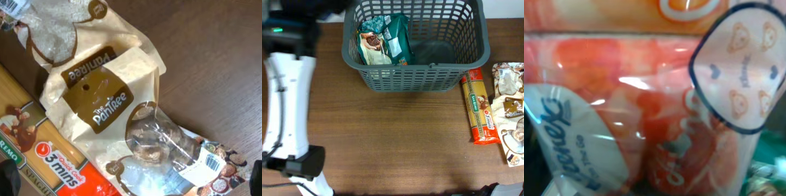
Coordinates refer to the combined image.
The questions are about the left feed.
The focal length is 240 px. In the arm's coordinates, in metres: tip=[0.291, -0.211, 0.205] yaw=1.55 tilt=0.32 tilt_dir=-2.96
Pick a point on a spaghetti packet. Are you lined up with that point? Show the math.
Spaghetti packet: at (1, 122)
Where the gripper would land: (146, 100)
Error right in the image ≈ -0.182 m
Error up in the image ≈ -0.034 m
Image right, in the arm's axes = (cos(yaw), sin(yaw)) = (cos(1.55), sin(1.55)) = (0.021, 1.000)
Image up, in the arm's axes = (-sin(yaw), cos(yaw)) = (-1.000, 0.021)
Move = error right * image right + error up * image up = -0.182 * (0.021, 1.000) + (-0.034) * (-1.000, 0.021) = (0.030, -0.183) m
Target = tip + move = (0.291, -0.211) + (0.030, -0.183) = (0.321, -0.394) m
Length of the move = sqrt(0.030^2 + (-0.183)^2) = 0.185 m
Lined up (within 0.02 m)? 0.185 >= 0.02, so no
